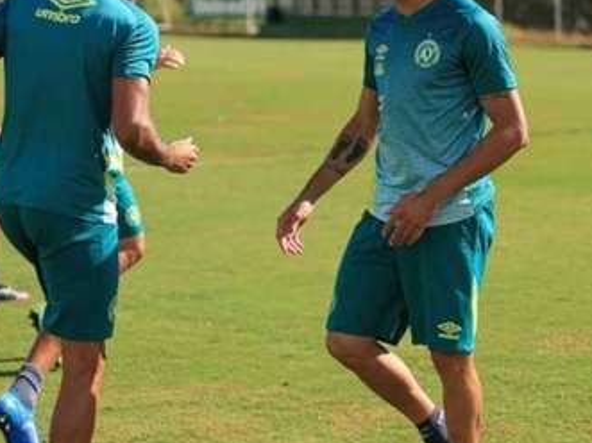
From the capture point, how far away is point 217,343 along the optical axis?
325 inches

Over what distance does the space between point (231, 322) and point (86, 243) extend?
3551mm

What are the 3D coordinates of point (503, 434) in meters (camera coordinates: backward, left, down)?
(-6.50, -0.89, 0.92)

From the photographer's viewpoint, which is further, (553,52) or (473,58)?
(553,52)

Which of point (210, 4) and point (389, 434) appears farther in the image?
point (210, 4)

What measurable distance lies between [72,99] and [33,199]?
1.19 ft

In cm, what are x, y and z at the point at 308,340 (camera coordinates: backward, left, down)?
(-831, -7, 65)

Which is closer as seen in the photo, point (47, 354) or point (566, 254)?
point (47, 354)

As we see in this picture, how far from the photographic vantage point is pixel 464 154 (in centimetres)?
548

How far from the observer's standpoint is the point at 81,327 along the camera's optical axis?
17.2ft

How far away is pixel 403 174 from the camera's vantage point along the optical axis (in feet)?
18.2

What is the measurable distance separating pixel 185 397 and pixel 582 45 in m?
46.0

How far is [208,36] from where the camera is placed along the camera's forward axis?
56970 mm

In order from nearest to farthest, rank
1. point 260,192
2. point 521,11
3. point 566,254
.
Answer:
point 566,254
point 260,192
point 521,11

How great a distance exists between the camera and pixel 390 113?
5580mm

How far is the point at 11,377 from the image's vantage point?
7786mm

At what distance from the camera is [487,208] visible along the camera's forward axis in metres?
5.59

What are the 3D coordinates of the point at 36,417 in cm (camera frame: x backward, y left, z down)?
(-701, 116, 88)

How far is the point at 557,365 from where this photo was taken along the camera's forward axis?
7602 mm

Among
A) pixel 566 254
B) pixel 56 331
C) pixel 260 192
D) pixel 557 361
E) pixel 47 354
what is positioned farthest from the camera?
pixel 260 192

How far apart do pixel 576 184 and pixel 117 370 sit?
7566 millimetres

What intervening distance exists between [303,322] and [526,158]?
27.3 ft

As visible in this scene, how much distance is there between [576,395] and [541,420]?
16.6 inches
